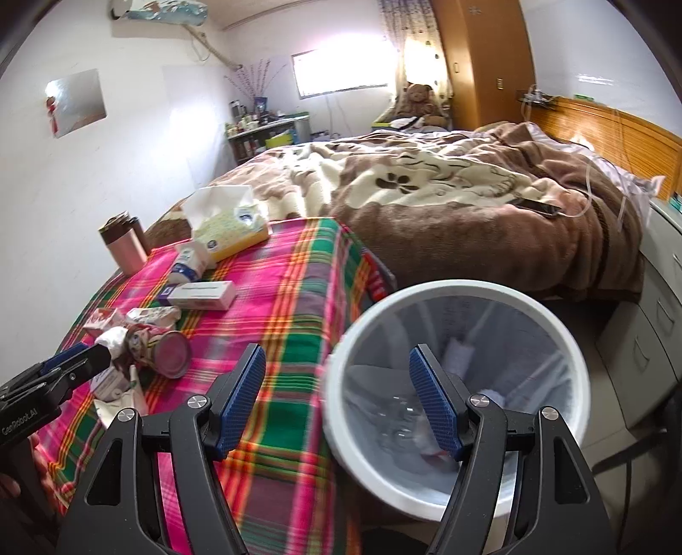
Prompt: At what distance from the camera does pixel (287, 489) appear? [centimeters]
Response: Around 14.1 cm

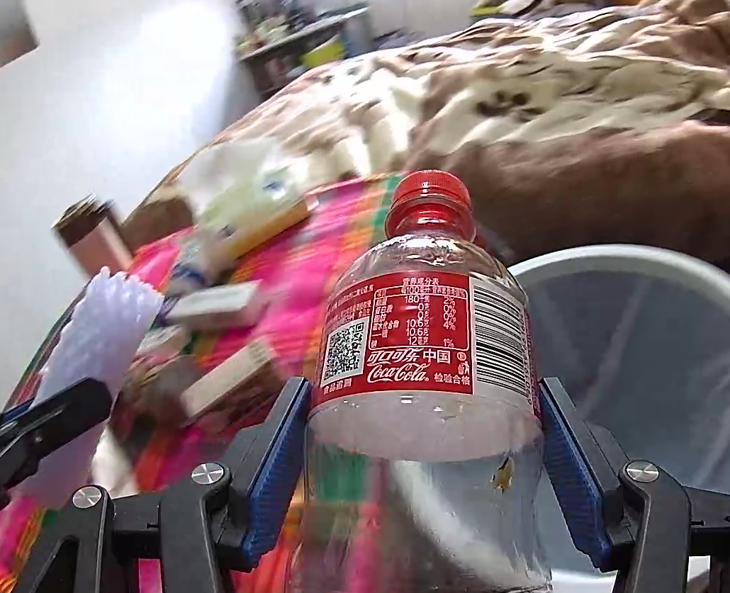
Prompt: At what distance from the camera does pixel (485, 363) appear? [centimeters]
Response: Around 9.1 cm

